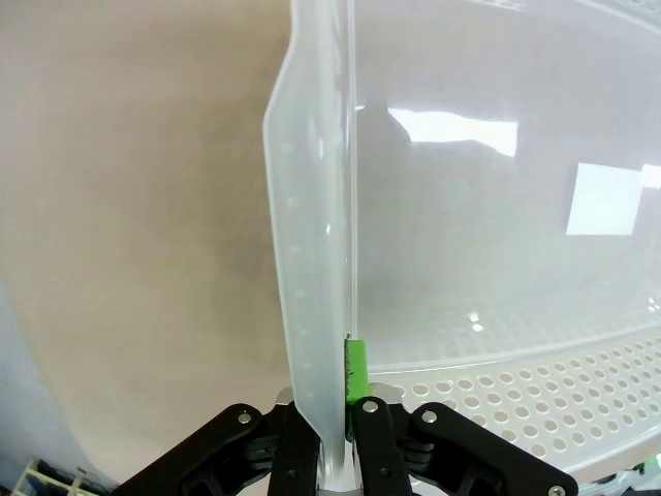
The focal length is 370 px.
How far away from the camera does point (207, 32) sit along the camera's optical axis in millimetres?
123

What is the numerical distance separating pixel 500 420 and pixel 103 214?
22.4 cm

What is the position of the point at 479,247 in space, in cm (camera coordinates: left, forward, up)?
(-6.9, 16.4, 0.3)

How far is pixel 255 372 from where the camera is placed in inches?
7.74

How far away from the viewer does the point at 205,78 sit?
13.1 cm

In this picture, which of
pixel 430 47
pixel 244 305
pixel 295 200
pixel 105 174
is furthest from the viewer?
pixel 244 305

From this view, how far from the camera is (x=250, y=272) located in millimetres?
169

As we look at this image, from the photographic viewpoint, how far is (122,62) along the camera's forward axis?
0.412 ft

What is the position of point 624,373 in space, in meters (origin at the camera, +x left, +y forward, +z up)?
(-0.183, 0.173, -0.075)

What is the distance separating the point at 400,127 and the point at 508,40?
0.060 m

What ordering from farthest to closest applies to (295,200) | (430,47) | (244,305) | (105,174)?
(244,305) > (105,174) > (430,47) > (295,200)

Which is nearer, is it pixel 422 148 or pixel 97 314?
pixel 422 148

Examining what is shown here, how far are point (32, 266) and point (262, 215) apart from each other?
147 millimetres

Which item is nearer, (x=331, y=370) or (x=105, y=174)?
(x=331, y=370)

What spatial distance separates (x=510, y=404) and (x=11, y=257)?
0.300 m

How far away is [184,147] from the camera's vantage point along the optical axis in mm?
143

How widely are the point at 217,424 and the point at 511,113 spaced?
0.510ft

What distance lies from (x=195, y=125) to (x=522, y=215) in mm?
148

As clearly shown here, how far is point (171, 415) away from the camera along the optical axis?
217 mm

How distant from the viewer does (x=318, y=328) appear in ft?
0.290

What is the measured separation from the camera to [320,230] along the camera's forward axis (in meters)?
0.082

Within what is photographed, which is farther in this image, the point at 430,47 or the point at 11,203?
the point at 11,203

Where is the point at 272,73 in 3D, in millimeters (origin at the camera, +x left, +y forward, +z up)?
(22, 131, 69)
